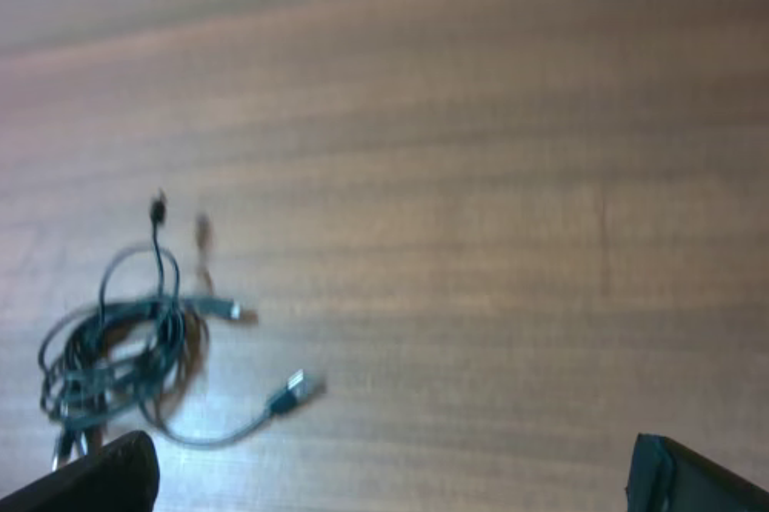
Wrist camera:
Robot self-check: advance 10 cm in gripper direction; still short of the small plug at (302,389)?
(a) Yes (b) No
(a)

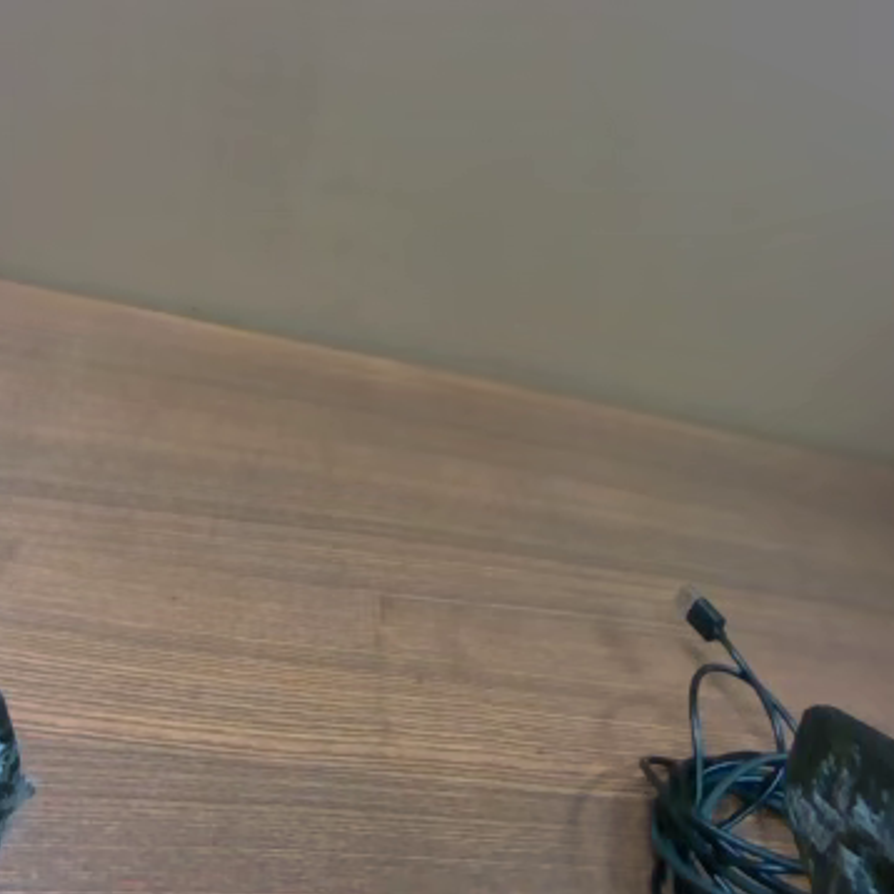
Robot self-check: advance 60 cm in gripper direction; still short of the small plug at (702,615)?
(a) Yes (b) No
(b)

